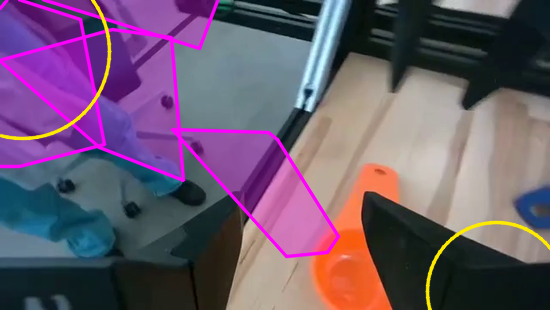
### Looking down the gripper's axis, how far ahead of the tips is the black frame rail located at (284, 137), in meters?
0.175

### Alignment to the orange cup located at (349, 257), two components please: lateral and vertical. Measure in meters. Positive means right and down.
(+0.039, +0.081)

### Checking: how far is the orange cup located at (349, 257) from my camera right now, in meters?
0.195

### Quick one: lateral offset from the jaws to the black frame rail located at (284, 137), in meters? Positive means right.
-0.006

